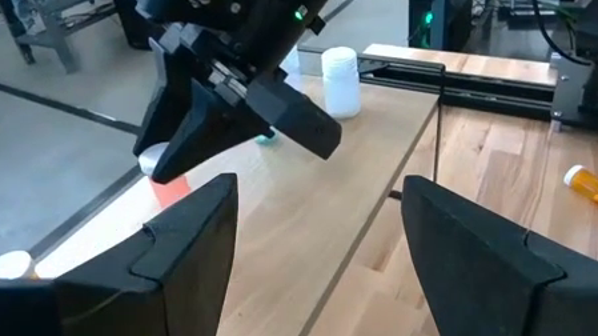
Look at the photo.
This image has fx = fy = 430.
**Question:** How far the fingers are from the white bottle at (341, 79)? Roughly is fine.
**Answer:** around 30 cm

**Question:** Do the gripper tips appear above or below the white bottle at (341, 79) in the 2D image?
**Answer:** below

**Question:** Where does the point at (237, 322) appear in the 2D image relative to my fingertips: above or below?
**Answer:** below

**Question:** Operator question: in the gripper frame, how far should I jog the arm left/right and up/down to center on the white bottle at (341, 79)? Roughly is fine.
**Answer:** 4 cm right and 5 cm down

